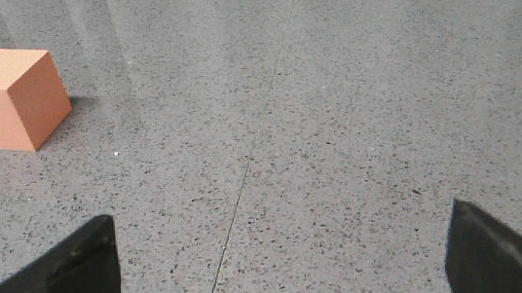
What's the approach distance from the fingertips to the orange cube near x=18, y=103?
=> about 25.1 centimeters
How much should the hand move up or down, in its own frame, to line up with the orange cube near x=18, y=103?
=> 5.3 centimeters down
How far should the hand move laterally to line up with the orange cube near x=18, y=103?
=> 20.1 centimeters left
